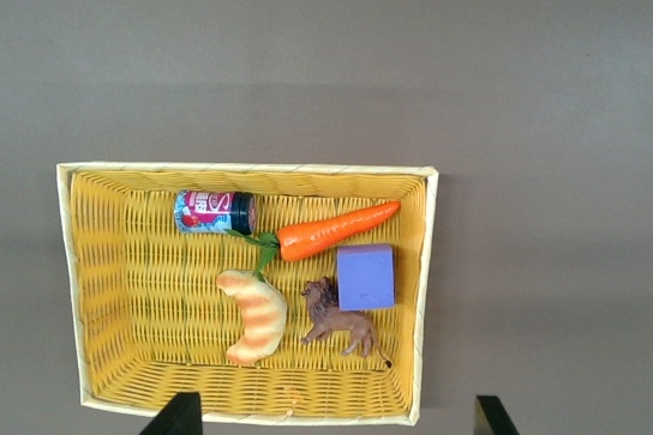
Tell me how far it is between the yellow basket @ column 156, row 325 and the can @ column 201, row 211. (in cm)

17.9 centimeters

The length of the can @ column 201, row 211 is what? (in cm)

8.5 centimeters

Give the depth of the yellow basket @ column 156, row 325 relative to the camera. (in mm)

573 millimeters

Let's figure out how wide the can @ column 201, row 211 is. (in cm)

4.1 centimeters

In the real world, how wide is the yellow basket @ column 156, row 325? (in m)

0.388 meters

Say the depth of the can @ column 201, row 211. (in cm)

49.5 centimeters

